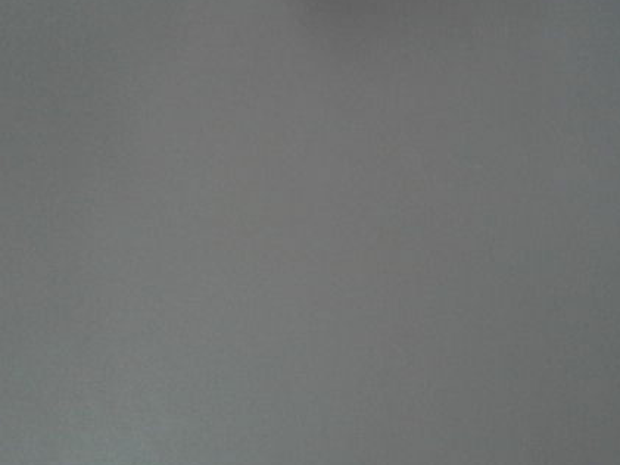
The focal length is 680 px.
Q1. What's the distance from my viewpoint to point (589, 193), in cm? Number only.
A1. 31.3

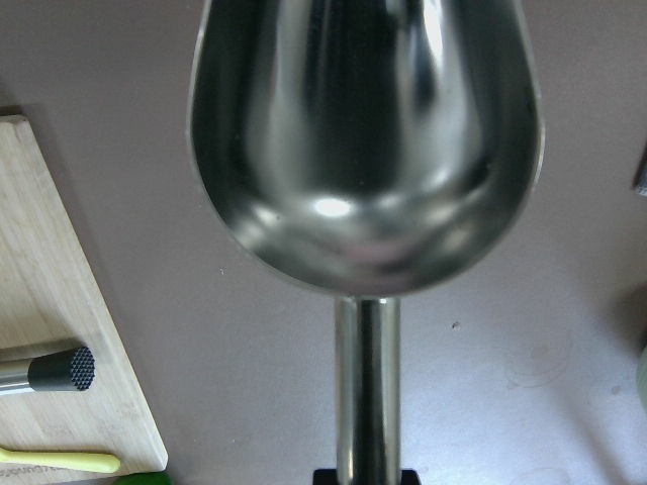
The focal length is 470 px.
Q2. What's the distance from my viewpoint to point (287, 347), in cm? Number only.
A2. 38.6

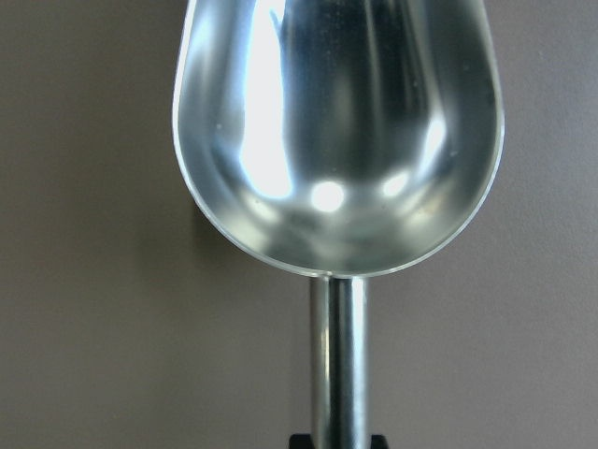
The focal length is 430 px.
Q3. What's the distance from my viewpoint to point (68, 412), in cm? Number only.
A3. 18.2

